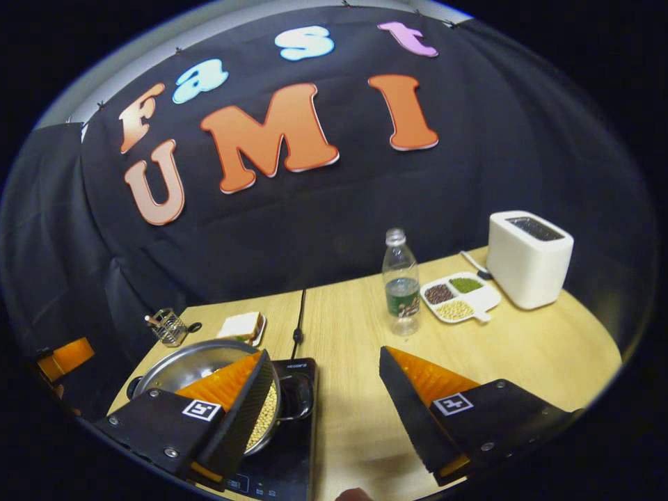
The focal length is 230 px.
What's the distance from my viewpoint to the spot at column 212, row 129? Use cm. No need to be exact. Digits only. 47
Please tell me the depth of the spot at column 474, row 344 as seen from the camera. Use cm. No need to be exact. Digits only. 30
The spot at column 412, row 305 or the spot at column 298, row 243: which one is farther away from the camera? spot at column 298, row 243
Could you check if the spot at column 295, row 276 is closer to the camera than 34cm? no
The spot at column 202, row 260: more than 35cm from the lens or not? yes
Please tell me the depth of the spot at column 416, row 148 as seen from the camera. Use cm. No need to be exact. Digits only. 55
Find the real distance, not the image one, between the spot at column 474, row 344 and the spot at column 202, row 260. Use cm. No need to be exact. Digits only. 76
